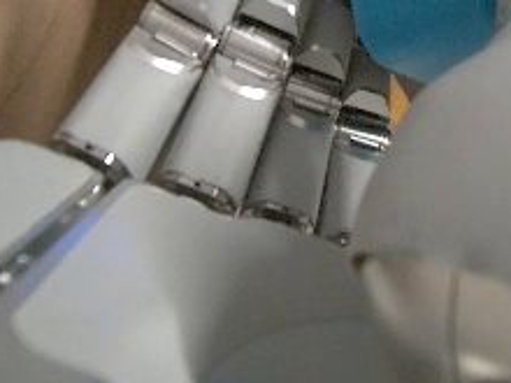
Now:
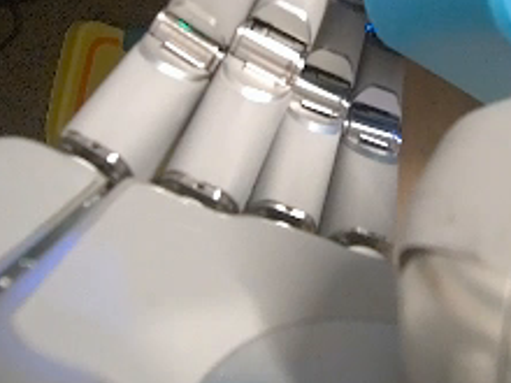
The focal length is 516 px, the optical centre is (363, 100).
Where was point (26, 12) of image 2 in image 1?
out of view
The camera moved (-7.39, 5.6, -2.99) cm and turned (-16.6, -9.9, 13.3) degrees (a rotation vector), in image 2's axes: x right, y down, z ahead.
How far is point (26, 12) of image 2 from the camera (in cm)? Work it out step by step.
Match in image 1: out of view, so can't triangulate
Estimated depth ≈ 89.2 cm
